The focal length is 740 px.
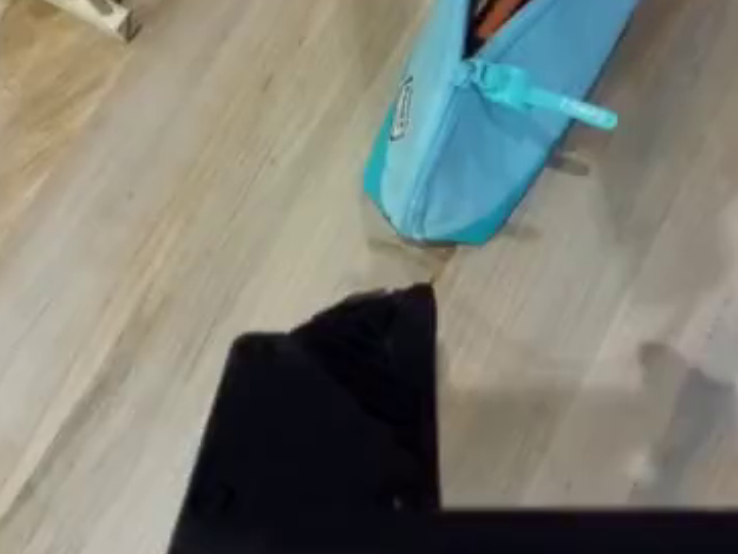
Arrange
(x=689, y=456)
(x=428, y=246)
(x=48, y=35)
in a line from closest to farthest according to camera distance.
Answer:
(x=689, y=456) → (x=428, y=246) → (x=48, y=35)

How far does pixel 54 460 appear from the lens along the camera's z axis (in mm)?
411

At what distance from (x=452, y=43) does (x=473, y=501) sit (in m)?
0.22

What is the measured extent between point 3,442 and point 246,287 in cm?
15.0

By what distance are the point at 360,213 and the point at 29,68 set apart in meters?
0.22

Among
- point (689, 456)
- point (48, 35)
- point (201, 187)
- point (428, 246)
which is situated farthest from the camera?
point (48, 35)

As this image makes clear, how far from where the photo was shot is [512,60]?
328 millimetres

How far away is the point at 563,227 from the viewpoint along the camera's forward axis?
39.5cm

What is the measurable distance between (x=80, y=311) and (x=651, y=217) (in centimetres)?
31.6

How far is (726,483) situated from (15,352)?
14.93 inches

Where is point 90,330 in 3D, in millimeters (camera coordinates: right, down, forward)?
(-150, 29, 424)

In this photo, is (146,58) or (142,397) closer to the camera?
(142,397)

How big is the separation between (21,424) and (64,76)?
202 millimetres

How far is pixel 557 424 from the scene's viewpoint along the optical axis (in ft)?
1.23

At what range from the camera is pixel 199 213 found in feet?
1.41

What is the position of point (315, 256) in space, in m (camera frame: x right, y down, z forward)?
(-0.028, -0.011, 0.413)

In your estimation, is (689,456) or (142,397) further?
(142,397)

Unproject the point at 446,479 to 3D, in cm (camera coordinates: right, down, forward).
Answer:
(4.0, 10.2, 37.8)

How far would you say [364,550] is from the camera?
9.5 centimetres

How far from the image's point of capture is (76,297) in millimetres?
429

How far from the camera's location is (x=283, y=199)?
42.3cm

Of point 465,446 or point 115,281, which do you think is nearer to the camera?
point 465,446

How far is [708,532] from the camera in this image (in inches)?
3.45
